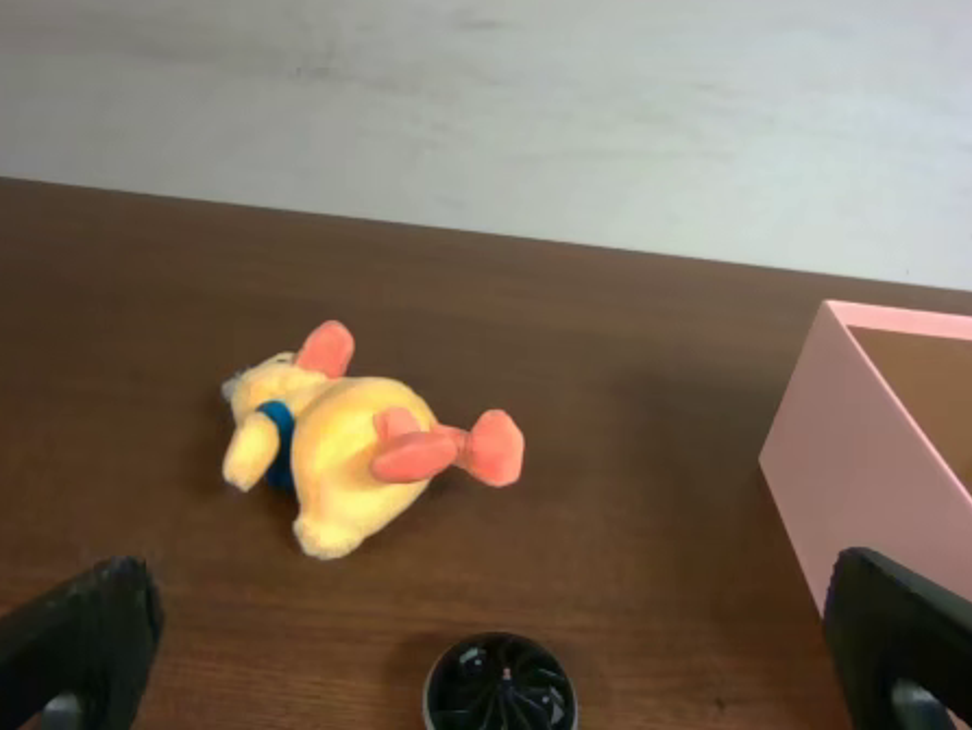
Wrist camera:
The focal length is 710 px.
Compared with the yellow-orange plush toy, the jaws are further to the right in the image.
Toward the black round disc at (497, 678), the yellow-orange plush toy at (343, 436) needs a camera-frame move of 6.4 centimeters to the right, 7.6 centimeters down and 5.3 centimeters back.
